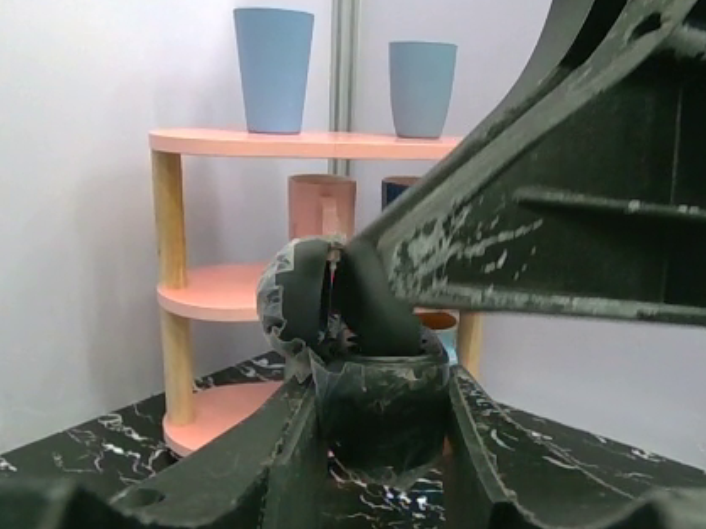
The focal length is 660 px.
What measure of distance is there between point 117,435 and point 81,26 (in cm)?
46.9

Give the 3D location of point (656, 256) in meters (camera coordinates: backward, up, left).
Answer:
(-0.148, 0.002, -0.070)

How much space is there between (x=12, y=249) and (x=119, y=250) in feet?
0.420

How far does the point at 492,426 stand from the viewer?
0.101m

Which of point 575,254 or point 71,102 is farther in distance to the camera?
point 71,102

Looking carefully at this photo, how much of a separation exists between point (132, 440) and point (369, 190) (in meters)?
0.515

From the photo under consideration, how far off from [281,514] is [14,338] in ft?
2.523

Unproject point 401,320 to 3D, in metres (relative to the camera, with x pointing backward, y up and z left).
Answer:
(-0.123, -0.011, -0.009)

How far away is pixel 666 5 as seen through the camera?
0.138 metres

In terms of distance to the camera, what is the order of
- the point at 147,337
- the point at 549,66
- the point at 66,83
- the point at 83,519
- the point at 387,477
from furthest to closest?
the point at 147,337, the point at 66,83, the point at 549,66, the point at 387,477, the point at 83,519

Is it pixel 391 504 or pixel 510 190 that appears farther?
pixel 391 504

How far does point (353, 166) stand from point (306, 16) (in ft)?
1.247

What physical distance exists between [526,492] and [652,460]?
80.6 cm

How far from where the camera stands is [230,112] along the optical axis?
92.3 cm

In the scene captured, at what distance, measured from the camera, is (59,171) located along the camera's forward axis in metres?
0.750

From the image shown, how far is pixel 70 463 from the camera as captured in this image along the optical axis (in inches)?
29.10

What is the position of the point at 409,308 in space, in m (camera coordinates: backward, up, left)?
(-0.127, -0.009, -0.011)

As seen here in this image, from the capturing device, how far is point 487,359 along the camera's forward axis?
0.986 metres

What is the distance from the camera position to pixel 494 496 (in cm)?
7.3

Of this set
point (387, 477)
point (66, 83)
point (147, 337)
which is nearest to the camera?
point (387, 477)

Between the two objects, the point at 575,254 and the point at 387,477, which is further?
the point at 575,254

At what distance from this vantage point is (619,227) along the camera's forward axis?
143 mm

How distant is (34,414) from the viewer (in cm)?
78.3
